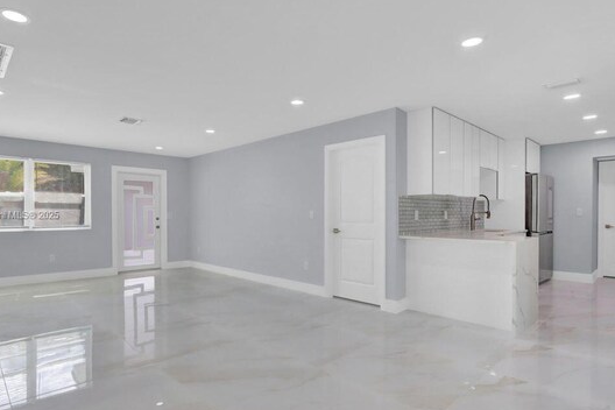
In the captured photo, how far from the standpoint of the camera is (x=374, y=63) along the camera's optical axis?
3.21m

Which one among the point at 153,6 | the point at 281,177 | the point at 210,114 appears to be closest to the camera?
the point at 153,6

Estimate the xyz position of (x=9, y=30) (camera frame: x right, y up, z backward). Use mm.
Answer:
(-2095, 1223, -2535)

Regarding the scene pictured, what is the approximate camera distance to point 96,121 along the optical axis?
199 inches

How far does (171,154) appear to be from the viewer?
7830mm

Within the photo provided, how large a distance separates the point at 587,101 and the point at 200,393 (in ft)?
16.4

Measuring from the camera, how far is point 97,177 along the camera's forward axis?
6.92 metres

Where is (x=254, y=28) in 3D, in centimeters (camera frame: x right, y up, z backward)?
(-37, 122, -258)

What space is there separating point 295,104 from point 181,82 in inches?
52.1

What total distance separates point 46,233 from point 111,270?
1.32 meters

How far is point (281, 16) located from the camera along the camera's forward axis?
8.00ft

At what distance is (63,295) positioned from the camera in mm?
5185

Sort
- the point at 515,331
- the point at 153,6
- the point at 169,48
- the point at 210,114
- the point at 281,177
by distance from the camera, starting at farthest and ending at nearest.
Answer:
1. the point at 281,177
2. the point at 210,114
3. the point at 515,331
4. the point at 169,48
5. the point at 153,6

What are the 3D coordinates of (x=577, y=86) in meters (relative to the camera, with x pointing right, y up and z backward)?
(2.69, 1.18, -3.86)

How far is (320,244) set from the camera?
5356mm

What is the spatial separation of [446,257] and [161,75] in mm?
3638

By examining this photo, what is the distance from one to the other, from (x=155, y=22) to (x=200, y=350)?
261 cm

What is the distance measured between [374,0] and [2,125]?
18.5ft

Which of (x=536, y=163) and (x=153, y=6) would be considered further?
(x=536, y=163)

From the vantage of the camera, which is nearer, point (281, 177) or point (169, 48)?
point (169, 48)

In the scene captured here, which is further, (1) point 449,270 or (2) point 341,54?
(1) point 449,270

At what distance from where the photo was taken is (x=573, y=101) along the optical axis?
14.4ft

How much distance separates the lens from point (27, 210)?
6.19 meters
